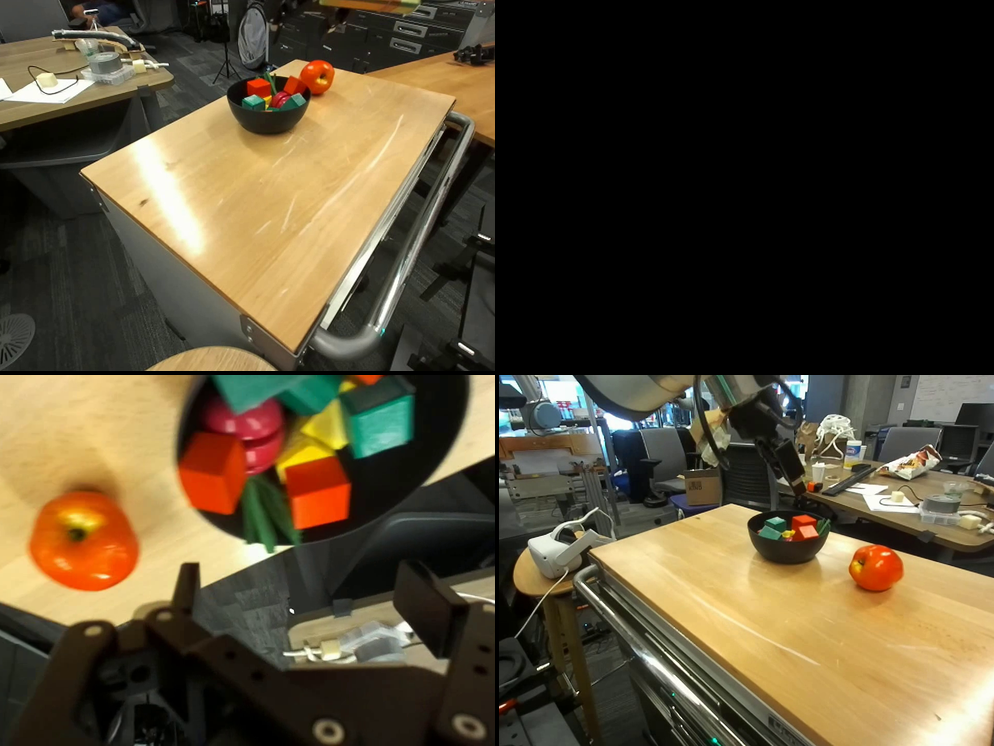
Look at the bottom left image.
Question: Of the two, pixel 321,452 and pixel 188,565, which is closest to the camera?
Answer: pixel 188,565

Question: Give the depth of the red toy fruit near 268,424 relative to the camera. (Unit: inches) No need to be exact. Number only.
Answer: 9

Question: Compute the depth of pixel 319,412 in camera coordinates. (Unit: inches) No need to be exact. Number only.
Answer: 9

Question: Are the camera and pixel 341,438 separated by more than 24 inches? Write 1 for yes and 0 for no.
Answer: 0

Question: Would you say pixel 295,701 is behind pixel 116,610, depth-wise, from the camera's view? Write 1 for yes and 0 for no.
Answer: 0

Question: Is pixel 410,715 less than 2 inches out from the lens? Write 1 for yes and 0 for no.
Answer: 0

